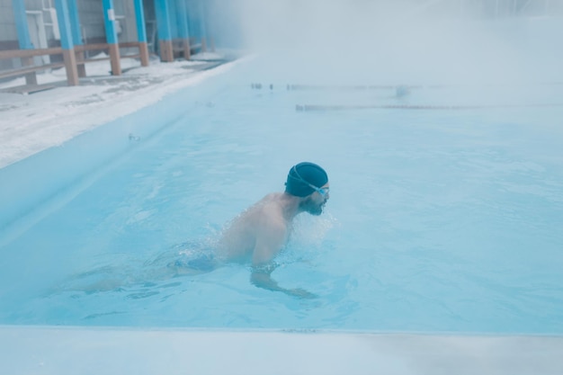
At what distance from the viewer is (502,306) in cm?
277

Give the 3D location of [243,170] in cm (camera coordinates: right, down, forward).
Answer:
(-42, -19, 541)

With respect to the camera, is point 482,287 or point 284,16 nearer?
point 482,287

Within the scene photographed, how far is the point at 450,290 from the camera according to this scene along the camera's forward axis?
9.67 ft

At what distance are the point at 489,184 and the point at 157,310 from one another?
3400 mm

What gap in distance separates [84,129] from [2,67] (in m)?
6.86

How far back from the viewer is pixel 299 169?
2.63 metres

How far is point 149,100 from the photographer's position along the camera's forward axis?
269 inches

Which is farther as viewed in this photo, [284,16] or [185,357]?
[284,16]

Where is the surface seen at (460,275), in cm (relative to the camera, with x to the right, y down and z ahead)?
(112, 55, 311)

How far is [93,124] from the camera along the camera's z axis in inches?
199

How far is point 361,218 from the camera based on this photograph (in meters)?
4.05

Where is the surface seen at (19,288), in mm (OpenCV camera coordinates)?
(-1548, 595, 2930)

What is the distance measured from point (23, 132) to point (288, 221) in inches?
118

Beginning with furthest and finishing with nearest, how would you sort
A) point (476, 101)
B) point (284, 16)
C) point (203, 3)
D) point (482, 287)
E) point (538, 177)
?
point (284, 16), point (203, 3), point (476, 101), point (538, 177), point (482, 287)

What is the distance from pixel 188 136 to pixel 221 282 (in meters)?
4.40

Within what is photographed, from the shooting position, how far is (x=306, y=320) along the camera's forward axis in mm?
2668

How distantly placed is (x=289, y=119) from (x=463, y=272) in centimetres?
531

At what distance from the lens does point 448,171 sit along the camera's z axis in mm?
5184

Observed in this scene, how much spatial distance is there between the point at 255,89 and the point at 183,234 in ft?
26.9

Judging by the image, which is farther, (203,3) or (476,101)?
(203,3)

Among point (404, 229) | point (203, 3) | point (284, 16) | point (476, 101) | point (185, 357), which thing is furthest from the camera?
point (284, 16)

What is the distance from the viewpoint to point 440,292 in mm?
2936
